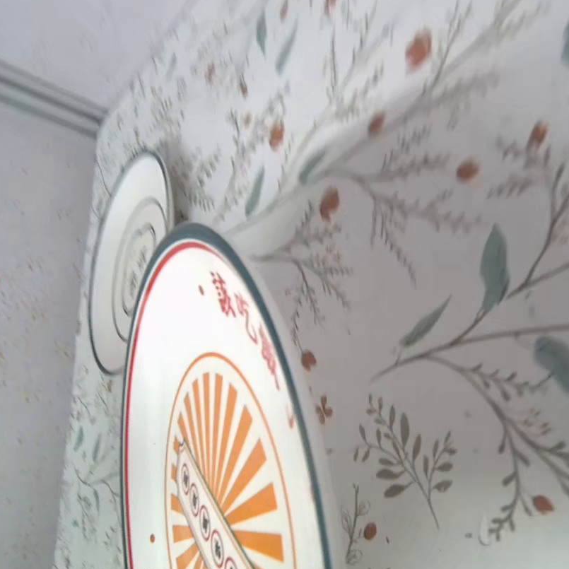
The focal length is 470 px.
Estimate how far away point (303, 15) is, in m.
0.281
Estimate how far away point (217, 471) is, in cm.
16.4
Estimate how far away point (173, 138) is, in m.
0.412
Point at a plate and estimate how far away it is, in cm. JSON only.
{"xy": [138, 215], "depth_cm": 43.1}
